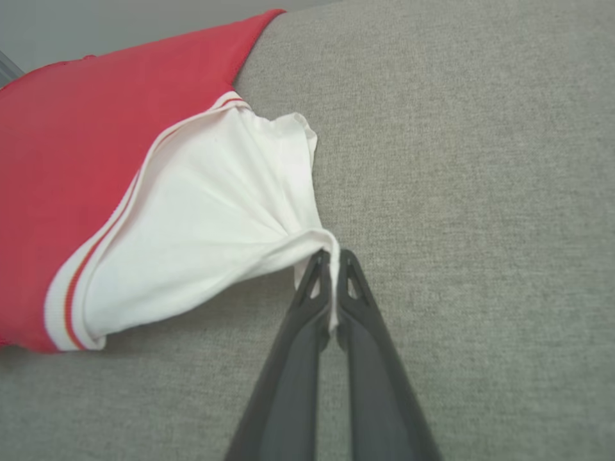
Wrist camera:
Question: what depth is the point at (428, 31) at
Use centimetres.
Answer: 20.5 cm.

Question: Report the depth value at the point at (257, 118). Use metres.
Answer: Maybe 0.178 m.

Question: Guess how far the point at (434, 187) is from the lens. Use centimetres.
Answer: It's about 14.1 cm away.

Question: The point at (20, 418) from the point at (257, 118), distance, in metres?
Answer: Roughly 0.184 m in a straight line.

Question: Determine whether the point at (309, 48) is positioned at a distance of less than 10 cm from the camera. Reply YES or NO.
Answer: NO

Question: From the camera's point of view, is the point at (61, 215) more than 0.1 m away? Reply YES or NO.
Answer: YES

